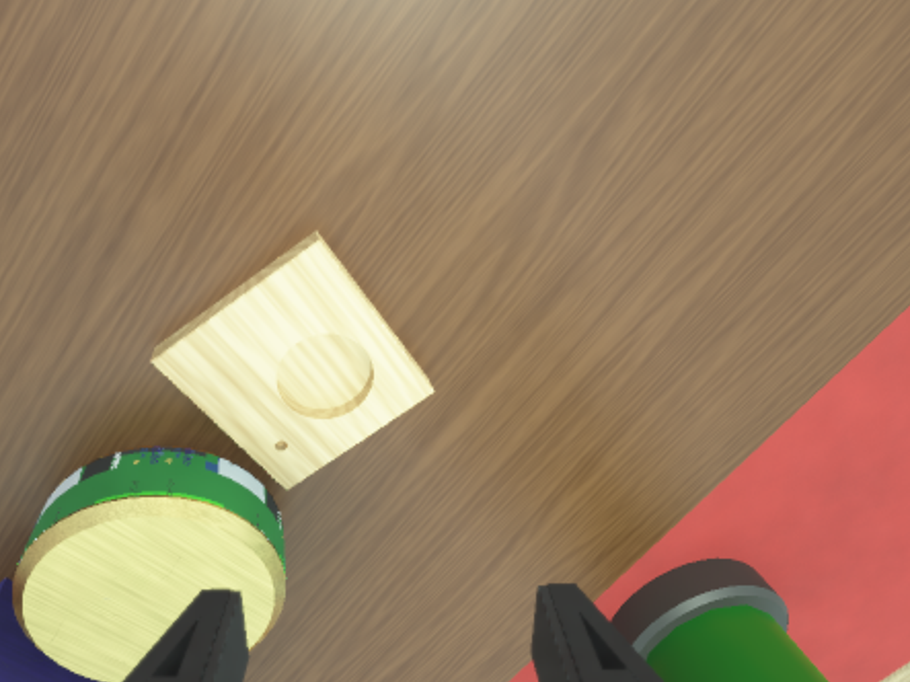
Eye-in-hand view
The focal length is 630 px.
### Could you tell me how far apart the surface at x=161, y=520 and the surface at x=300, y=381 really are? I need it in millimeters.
approximately 61 mm

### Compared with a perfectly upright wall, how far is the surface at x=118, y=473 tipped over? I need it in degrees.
approximately 0°

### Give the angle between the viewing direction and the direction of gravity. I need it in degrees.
approximately 31°

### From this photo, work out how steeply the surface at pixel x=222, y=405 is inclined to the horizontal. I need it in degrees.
approximately 0°

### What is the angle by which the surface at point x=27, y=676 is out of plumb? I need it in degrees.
approximately 0°

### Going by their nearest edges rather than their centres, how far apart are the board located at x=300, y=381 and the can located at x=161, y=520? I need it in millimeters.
approximately 7 mm

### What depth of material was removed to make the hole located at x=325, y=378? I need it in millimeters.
approximately 7 mm

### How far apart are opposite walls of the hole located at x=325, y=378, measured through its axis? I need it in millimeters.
approximately 32 mm

